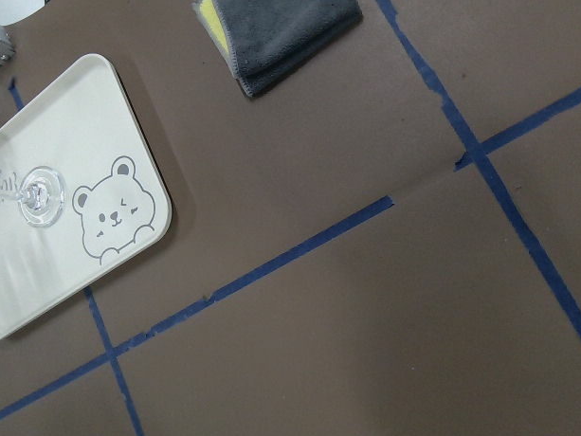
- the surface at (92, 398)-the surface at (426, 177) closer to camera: the surface at (426, 177)
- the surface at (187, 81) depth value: 17.0in
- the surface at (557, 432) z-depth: 11.9in
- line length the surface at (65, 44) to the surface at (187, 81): 7.0in
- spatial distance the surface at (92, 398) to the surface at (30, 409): 3.7in
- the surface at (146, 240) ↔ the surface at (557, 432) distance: 14.8in
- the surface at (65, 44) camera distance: 19.6in
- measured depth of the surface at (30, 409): 19.2in
